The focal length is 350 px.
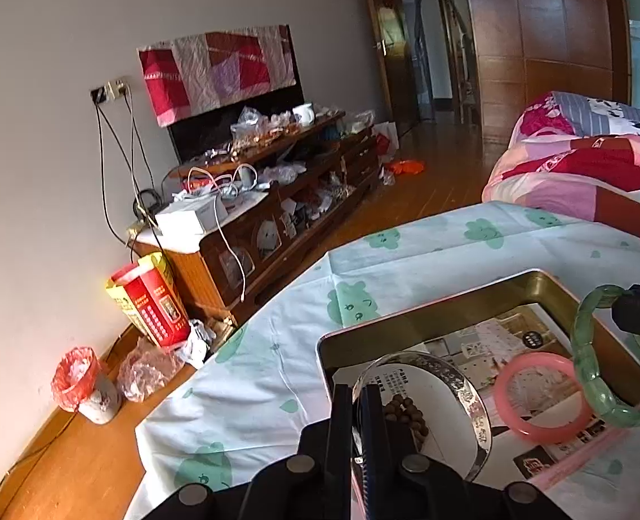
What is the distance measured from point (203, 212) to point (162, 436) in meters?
0.905

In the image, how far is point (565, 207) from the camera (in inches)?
19.64

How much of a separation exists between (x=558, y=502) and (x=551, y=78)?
122.08 inches

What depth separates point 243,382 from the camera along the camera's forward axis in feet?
0.870

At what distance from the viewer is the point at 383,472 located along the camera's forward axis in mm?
71

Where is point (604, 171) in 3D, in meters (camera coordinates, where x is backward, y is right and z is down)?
(-0.597, 0.656, -0.239)

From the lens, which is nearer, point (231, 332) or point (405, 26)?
point (231, 332)

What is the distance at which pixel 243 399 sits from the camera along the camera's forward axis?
0.251m

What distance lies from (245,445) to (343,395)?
14.8 cm

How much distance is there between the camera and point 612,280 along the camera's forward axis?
0.262 metres

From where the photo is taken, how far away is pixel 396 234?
408 mm

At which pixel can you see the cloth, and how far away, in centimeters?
[246, 383], 26.4 centimeters

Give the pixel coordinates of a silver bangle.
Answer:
[472, 400]

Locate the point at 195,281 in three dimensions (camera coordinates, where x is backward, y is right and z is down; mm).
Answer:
(-1232, -465, 72)

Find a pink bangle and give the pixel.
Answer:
[542,398]

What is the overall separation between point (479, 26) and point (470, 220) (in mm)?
2882

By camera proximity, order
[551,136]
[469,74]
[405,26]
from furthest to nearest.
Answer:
[469,74] → [405,26] → [551,136]

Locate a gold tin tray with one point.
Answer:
[545,281]

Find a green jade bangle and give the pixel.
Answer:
(617, 363)

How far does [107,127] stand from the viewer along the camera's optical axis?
44.16 inches

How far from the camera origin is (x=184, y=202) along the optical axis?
1.162 m
